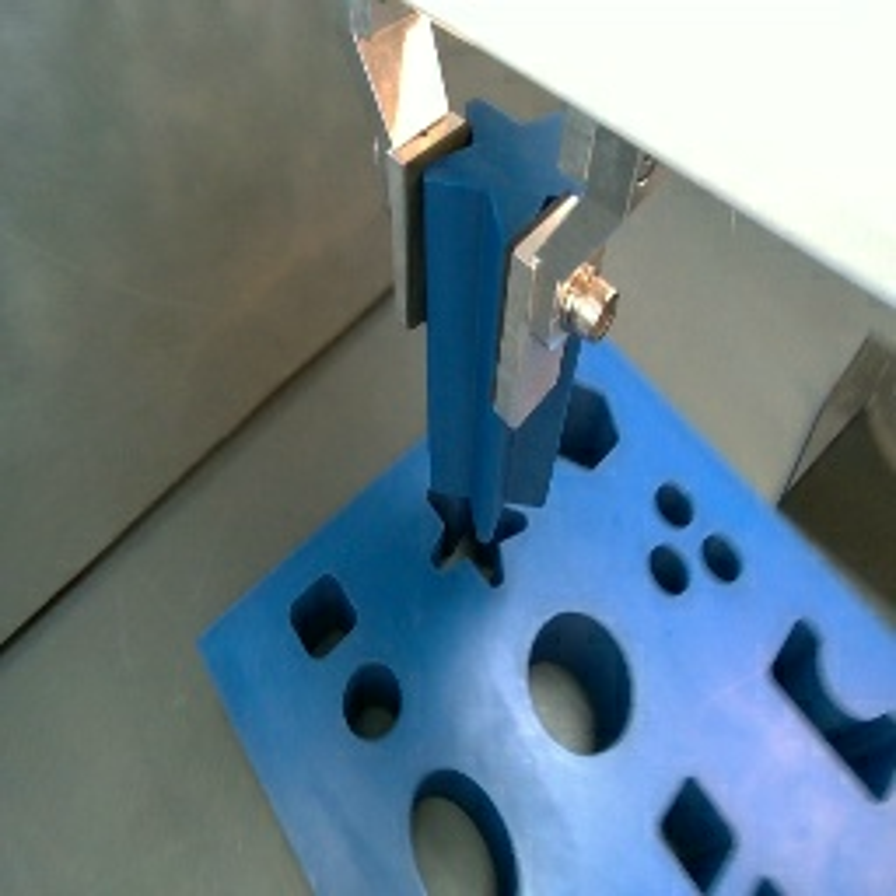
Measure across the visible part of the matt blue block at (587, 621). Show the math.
Real size ≈ 27.9 cm
Edge pixels: (222, 621), (876, 621)
Size in the image = 876 - 222 = 654 px
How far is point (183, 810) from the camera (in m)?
0.23
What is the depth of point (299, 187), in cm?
31.9
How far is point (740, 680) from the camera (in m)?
0.22
